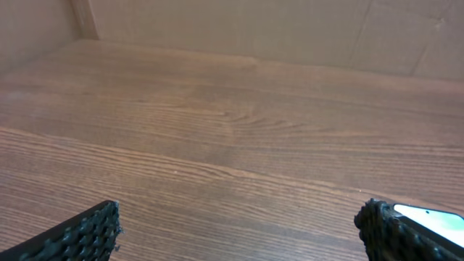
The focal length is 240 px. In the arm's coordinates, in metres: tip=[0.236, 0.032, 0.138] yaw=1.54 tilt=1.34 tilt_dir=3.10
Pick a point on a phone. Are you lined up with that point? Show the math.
Phone: pixel (438, 224)
Going straight down, the gripper lands: below the image
Offset right in the image ~ 0.230 m
Offset up in the image ~ 0.079 m
Image right, in the arm's axes = (cos(yaw), sin(yaw)) = (cos(1.54), sin(1.54)) = (0.031, 1.000)
Image up, in the arm's axes = (-sin(yaw), cos(yaw)) = (-1.000, 0.031)
Move = offset right * image right + offset up * image up = 0.230 * (0.031, 1.000) + 0.079 * (-1.000, 0.031) = (-0.072, 0.232) m
New position = tip + move = (0.236, 0.032) + (-0.072, 0.232) = (0.164, 0.264) m
Distance to move = sqrt((-0.072)**2 + 0.232**2) = 0.243 m
Lined up (within 0.02 m)? 0.243 >= 0.02, so no
